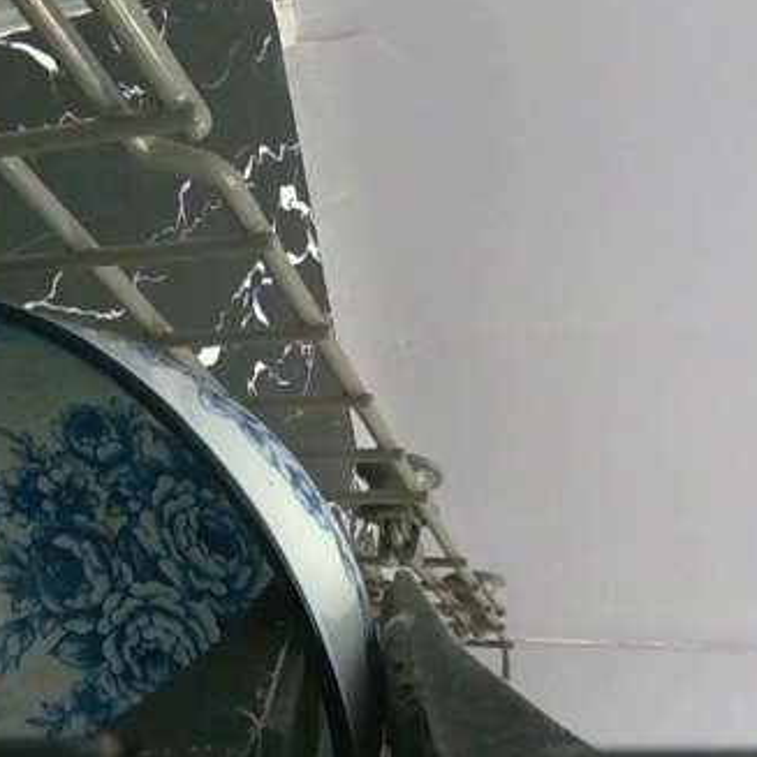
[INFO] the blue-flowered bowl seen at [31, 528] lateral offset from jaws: 5.4 cm left
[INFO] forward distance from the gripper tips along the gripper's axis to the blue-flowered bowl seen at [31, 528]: 1.0 cm
